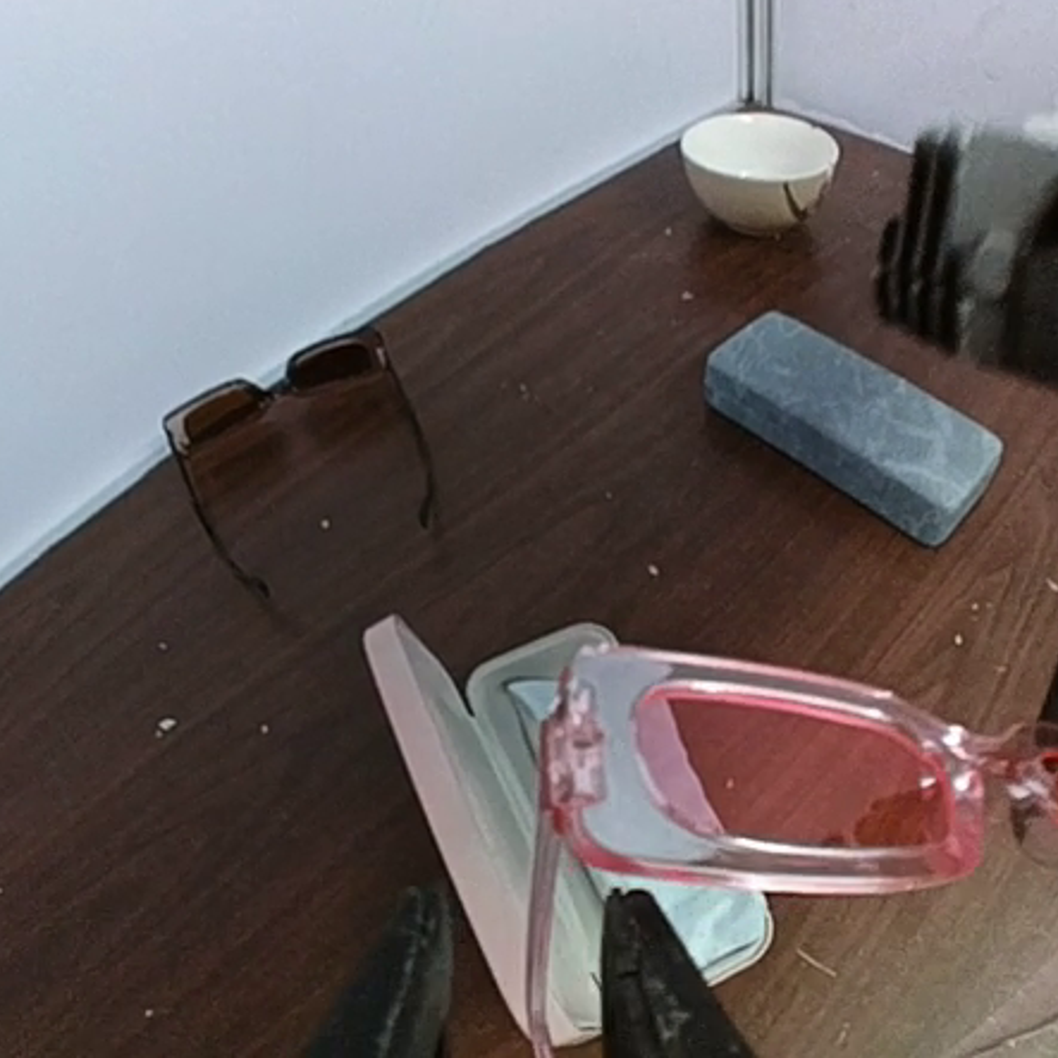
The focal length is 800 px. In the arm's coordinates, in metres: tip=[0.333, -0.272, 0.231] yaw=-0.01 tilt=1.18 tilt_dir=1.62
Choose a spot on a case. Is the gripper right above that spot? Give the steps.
Case: pixel (431, 710)
Where the gripper would land: (609, 1047)
Gap right in the picture ~ -0.053 m
Gap up in the picture ~ 0.107 m
Picture right, in the arm's axes = (cos(yaw), sin(yaw)) = (cos(-0.01), sin(-0.01)) = (1.000, -0.010)
Picture up, in the arm's axes = (-sin(yaw), cos(yaw)) = (0.010, 1.000)
Move = gap right * picture right + gap up * picture up = -0.053 * (1.000, -0.010) + 0.107 * (0.010, 1.000) = (-0.052, 0.108) m
New position = tip + move = (0.333, -0.272) + (-0.052, 0.108) = (0.281, -0.164) m
Distance to move = sqrt((-0.052)**2 + 0.108**2) = 0.120 m
Lined up (within 0.02 m)? 0.120 >= 0.02, so no
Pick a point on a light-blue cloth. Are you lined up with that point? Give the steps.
Light-blue cloth: pixel (717, 920)
Where the gripper would land: (609, 1047)
Gap right in the picture ~ 0.042 m
Gap up in the picture ~ 0.045 m
Picture right, in the arm's axes = (cos(yaw), sin(yaw)) = (cos(-0.01), sin(-0.01)) = (1.000, -0.010)
Picture up, in the arm's axes = (-sin(yaw), cos(yaw)) = (0.010, 1.000)
Move = gap right * picture right + gap up * picture up = 0.042 * (1.000, -0.010) + 0.045 * (0.010, 1.000) = (0.042, 0.045) m
New position = tip + move = (0.333, -0.272) + (0.042, 0.045) = (0.375, -0.227) m
Distance to move = sqrt(0.042**2 + 0.045**2) = 0.062 m
Lined up (within 0.02 m)? 0.062 >= 0.02, so no
